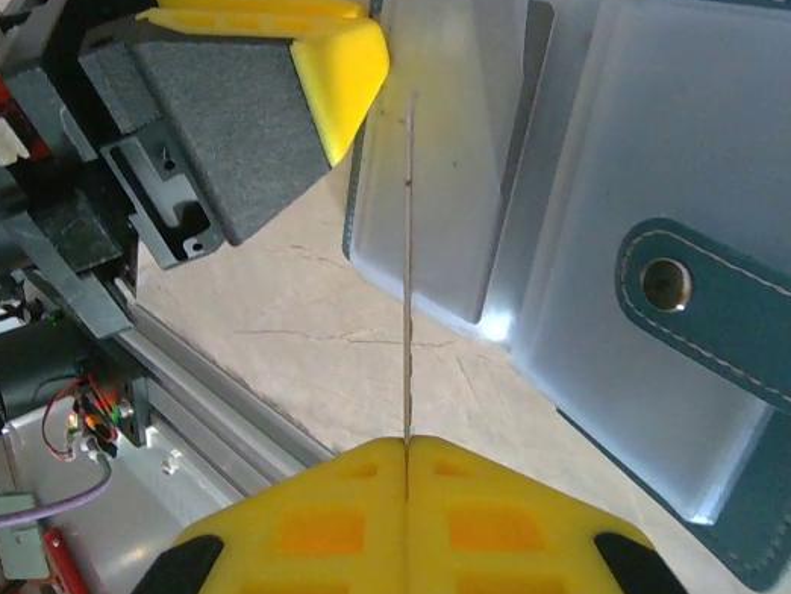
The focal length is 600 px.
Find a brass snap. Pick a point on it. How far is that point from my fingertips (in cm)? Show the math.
Where the fingertips would meet: at (405, 470), depth ≈ 9.3 cm
Brass snap: at (667, 281), depth ≈ 12.0 cm
Ahead = object depth - fingertip depth = 12.0 - 9.3 = 2.7 cm
Right of the fingertips ≈ 5.3 cm
Down from the fingertips ≈ -2.8 cm
Total distance = sqrt(ahead^2 + right^2 + down^2) = sqrt(2.7^2 + 5.3^2 + (-2.8)^2) = 6.6 cm
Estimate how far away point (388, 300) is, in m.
0.219
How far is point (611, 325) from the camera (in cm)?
14.4
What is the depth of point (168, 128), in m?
0.141
